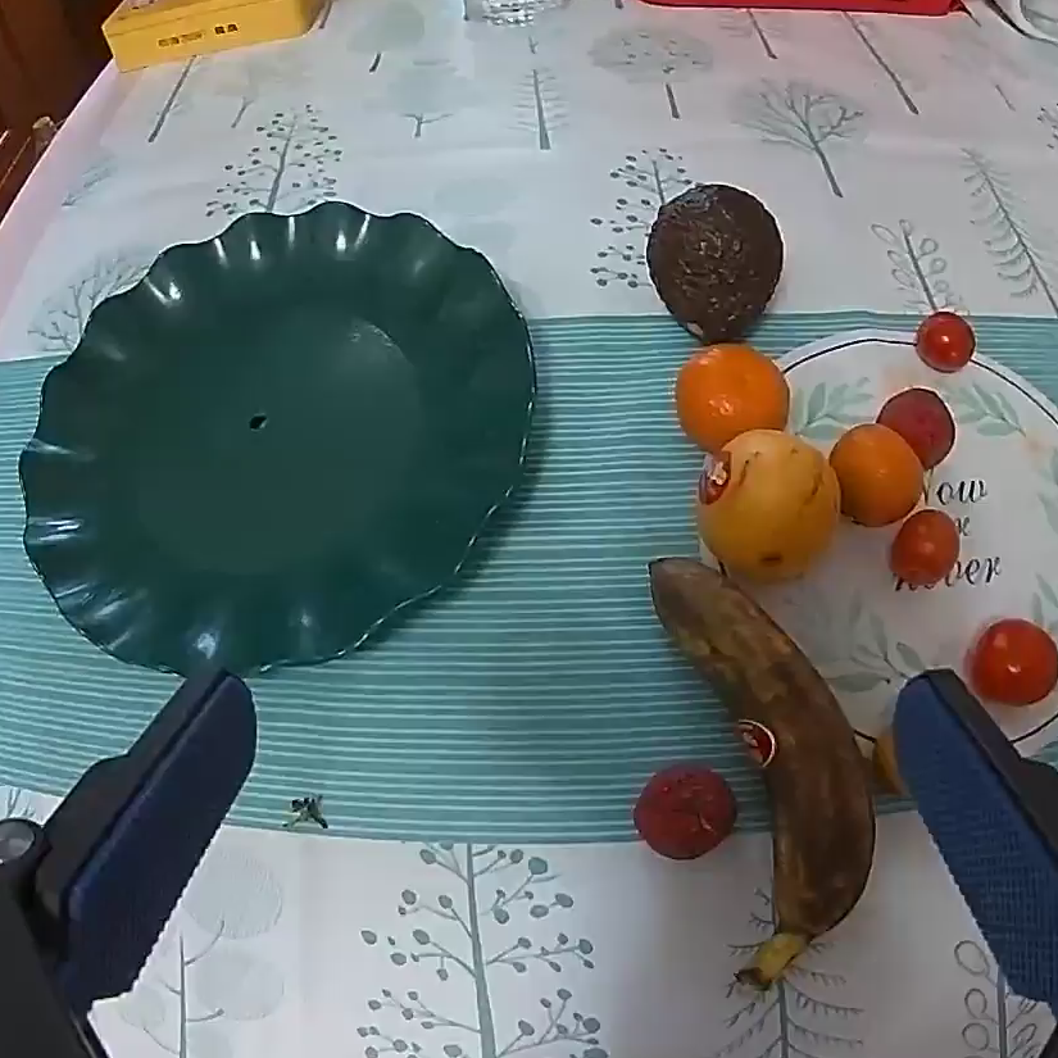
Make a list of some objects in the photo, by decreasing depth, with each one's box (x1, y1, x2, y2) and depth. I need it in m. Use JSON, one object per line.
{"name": "red cherry tomato", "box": [916, 310, 976, 373], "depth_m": 0.331}
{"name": "dark green scalloped plate", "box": [21, 203, 536, 675], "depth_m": 0.327}
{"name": "dark avocado", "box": [648, 185, 784, 344], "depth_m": 0.318}
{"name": "small orange fruit", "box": [675, 342, 790, 454], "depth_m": 0.301}
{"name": "red cherry tomato", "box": [877, 387, 957, 471], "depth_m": 0.301}
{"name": "small orange fruit", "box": [830, 423, 923, 526], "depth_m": 0.283}
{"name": "red cherry tomato", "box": [889, 508, 961, 587], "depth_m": 0.278}
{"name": "small orange fruit", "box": [696, 430, 840, 582], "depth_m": 0.259}
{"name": "red cherry tomato", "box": [634, 766, 737, 861], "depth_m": 0.232}
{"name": "brown banana", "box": [650, 558, 875, 989], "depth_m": 0.229}

